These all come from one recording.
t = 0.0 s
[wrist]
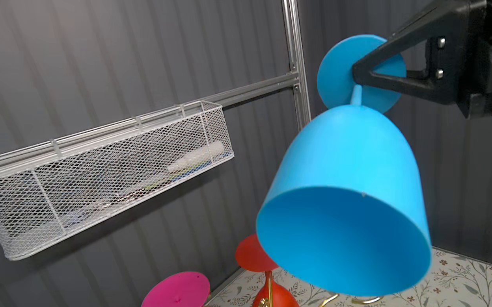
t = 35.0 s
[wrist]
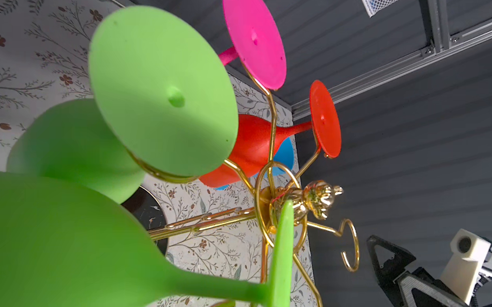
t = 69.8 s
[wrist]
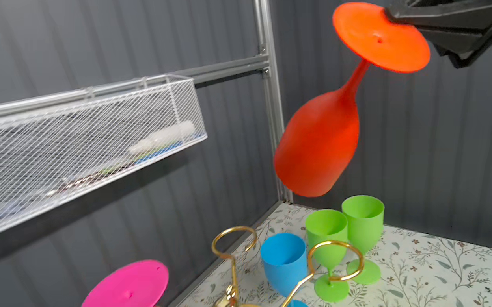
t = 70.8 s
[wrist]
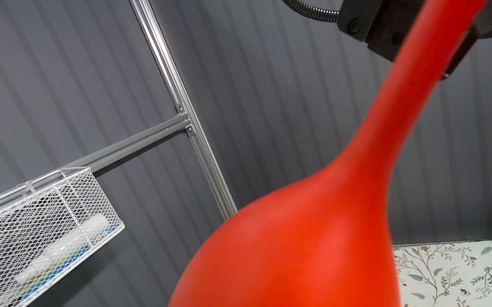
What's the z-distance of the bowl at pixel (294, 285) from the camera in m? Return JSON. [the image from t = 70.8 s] {"answer_m": 0.056}
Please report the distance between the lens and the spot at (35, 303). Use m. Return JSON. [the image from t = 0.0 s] {"answer_m": 0.485}
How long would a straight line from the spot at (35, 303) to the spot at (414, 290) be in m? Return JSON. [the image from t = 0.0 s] {"answer_m": 0.762}
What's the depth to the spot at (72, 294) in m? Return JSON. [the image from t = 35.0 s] {"answer_m": 0.103}
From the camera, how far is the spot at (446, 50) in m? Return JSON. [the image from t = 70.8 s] {"answer_m": 0.045}
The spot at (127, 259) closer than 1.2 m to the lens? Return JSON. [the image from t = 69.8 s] {"answer": true}
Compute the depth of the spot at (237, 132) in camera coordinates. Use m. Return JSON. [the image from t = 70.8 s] {"answer_m": 0.771}
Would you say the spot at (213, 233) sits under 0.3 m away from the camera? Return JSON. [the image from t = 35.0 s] {"answer": false}
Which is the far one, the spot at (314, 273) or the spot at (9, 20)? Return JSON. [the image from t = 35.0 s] {"answer": "spot at (314, 273)"}
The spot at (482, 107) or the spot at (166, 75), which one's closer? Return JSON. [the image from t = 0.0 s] {"answer": "spot at (482, 107)"}
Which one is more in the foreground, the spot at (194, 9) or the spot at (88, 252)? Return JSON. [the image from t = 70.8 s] {"answer": "spot at (88, 252)"}
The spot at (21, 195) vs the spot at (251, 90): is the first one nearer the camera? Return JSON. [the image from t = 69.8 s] {"answer": true}
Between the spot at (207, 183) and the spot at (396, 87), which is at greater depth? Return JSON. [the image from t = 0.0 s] {"answer": "spot at (207, 183)"}
